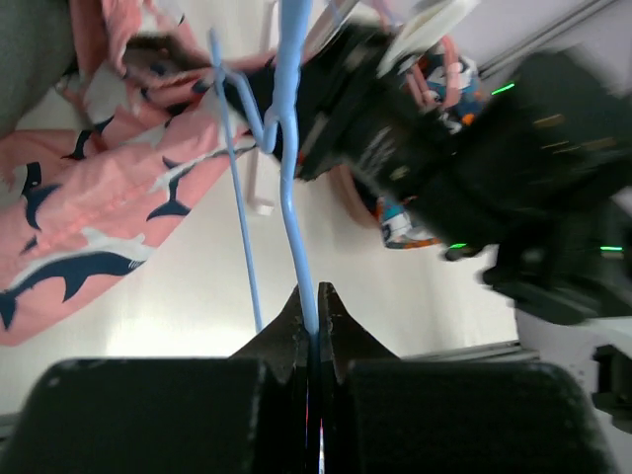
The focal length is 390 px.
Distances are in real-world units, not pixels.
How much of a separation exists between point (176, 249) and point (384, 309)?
351mm

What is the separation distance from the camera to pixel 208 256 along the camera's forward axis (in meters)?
0.502

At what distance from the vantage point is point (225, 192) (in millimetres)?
531

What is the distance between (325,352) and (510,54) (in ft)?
3.688

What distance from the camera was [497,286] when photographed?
0.234 meters

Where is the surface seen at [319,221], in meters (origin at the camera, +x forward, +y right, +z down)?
(0.607, 0.002, -0.025)

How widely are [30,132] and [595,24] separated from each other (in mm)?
1062

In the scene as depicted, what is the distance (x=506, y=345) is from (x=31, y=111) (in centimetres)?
90.3

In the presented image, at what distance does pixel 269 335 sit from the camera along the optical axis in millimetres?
89

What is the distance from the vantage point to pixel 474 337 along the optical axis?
2.485ft

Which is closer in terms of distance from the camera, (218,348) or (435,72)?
(218,348)

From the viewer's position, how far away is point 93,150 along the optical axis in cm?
42.8

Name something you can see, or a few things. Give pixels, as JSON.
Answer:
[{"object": "hanger", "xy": [287, 190]}]

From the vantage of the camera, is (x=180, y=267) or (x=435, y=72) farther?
(x=435, y=72)

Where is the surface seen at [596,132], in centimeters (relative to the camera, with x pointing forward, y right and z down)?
(16.4, 12.1, -4.5)

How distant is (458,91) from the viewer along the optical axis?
0.565 metres

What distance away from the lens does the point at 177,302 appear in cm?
47.0

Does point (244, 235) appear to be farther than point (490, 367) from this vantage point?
Yes
